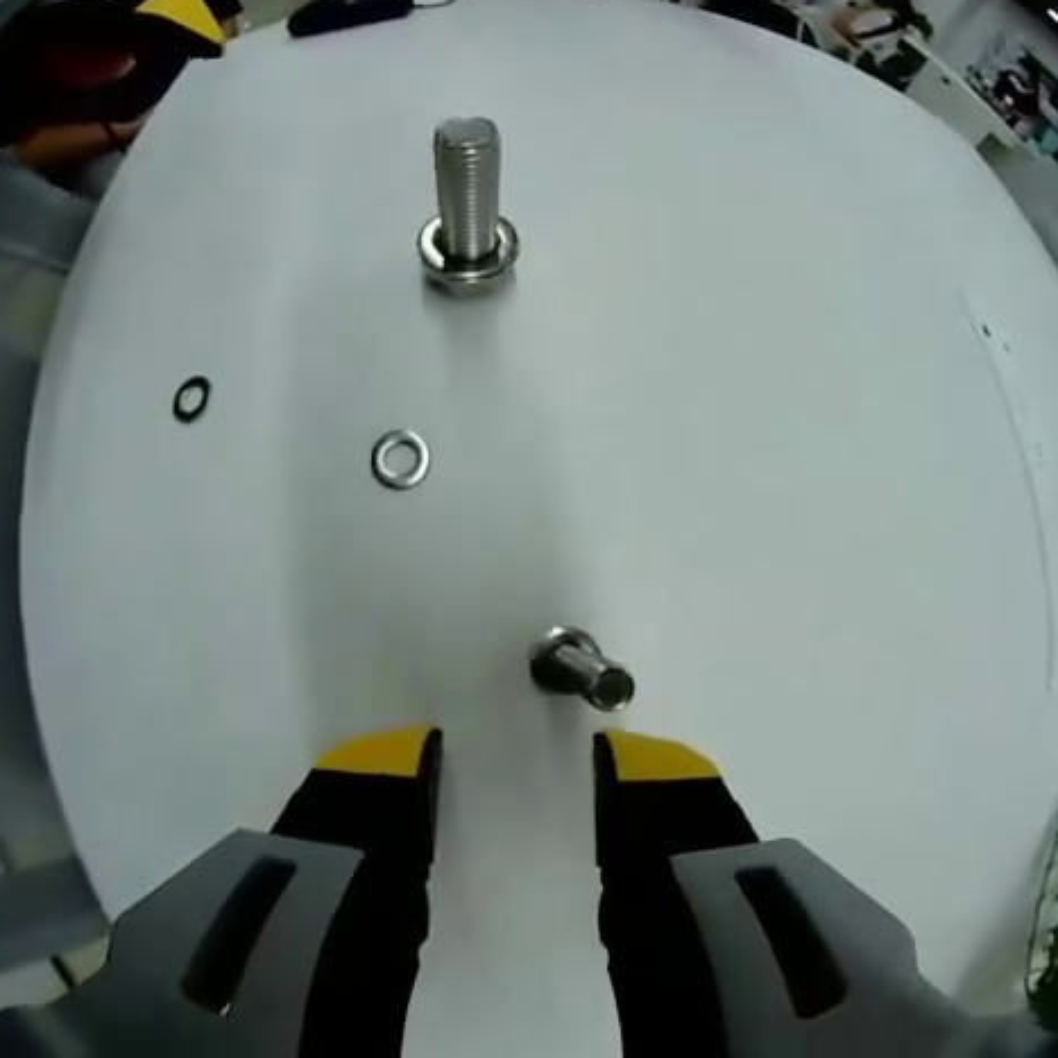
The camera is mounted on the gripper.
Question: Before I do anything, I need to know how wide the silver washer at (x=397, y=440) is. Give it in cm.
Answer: ~1.9cm

